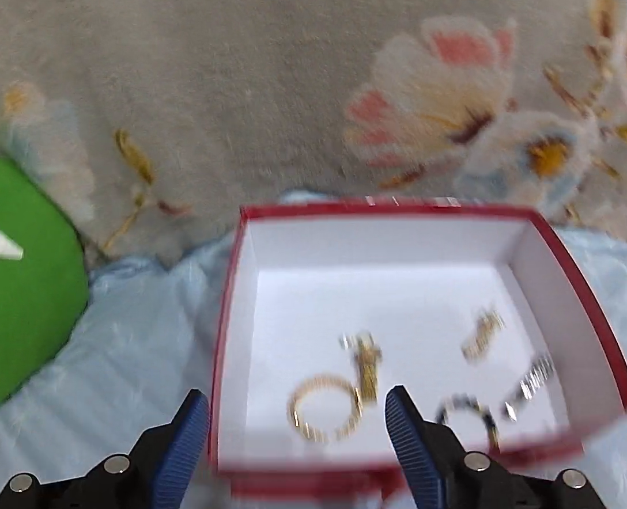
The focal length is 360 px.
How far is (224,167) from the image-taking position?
360 mm

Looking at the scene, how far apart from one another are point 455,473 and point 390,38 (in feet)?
1.048

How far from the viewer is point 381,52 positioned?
11.01 inches

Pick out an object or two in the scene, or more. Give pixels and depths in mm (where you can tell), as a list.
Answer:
- gold bangle (324, 407)
- grey floral blanket (238, 71): 286 mm
- gold watch (367, 367): 302 mm
- red box (388, 210): 349 mm
- dark bead bracelet (465, 416)

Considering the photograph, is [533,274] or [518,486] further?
[533,274]

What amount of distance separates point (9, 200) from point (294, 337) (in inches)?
14.12

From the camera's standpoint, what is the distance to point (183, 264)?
1.281 feet

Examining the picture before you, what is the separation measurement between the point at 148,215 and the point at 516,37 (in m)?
0.443

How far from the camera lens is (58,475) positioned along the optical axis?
207mm

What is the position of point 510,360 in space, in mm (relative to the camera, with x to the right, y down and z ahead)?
(201, 100, 307)

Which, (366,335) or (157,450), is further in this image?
(366,335)

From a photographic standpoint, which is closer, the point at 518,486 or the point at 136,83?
the point at 518,486

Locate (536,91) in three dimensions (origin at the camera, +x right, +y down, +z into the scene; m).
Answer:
(0.242, -0.185, 0.302)

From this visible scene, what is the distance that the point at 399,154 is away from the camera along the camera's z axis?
36.8cm

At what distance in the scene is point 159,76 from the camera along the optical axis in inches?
10.77

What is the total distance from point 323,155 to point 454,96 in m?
0.152

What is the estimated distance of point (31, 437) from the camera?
233 millimetres

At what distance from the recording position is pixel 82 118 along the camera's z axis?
280 mm
